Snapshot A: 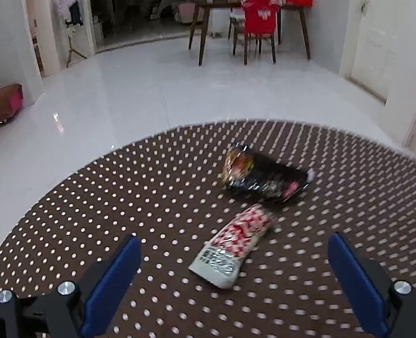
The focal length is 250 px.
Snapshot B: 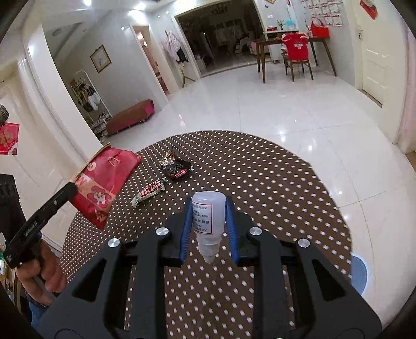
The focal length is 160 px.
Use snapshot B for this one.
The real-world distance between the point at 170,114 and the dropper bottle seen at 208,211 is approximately 2720 millimetres.
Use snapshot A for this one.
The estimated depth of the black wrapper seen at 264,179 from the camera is 211 millimetres.
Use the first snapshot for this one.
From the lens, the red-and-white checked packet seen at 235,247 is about 166 millimetres away.
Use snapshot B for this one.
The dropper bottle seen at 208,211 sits 107 millimetres from the camera.
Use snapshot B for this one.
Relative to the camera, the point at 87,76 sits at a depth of 2409 millimetres.
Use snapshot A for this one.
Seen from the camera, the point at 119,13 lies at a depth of 3980 millimetres.
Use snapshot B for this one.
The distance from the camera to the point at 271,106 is 1691 millimetres.
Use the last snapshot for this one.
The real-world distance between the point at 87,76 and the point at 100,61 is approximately 499 millimetres.
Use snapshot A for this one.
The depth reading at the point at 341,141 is 263 millimetres.
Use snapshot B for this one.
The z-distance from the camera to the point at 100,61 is 2248 millimetres.
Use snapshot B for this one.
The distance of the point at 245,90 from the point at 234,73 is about 1388 millimetres.
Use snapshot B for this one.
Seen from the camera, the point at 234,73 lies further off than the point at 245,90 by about 1019 millimetres.
